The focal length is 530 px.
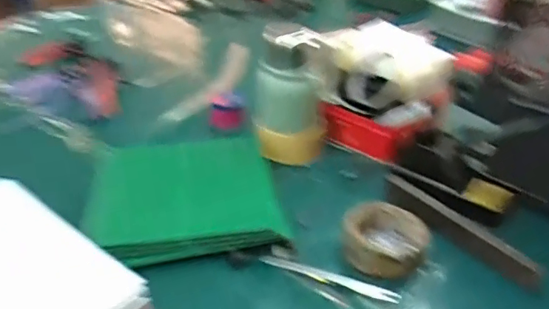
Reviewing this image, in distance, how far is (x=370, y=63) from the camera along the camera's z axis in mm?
755

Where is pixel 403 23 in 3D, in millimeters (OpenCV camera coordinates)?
(341, -347, 1393)

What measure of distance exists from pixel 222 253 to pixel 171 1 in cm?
99.7

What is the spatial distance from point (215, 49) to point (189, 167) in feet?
2.075

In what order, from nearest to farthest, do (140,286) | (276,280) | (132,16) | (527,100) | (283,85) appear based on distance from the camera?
(140,286) → (276,280) → (527,100) → (283,85) → (132,16)

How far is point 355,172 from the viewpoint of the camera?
0.723 metres

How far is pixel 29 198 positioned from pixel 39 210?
24 millimetres

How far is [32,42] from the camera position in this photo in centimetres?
107.4

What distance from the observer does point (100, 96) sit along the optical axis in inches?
33.56

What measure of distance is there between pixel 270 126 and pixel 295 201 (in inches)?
4.57

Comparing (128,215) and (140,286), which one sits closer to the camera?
(140,286)

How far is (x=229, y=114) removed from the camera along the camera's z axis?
0.849 meters

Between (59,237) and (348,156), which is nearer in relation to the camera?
(59,237)

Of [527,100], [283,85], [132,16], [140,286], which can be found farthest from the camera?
[132,16]

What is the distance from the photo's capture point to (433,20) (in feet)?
4.294

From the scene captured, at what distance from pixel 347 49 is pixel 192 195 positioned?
0.336 metres

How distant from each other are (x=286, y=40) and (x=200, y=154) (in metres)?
0.188

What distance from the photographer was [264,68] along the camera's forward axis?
70.7cm

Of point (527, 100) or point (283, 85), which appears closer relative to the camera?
point (527, 100)

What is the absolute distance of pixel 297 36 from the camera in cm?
68.6

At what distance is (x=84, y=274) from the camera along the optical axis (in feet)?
1.537

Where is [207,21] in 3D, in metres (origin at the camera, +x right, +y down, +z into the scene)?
(-0.153, -0.306, 1.207)

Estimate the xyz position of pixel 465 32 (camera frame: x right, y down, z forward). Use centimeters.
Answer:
(44.2, -28.1, 121.6)
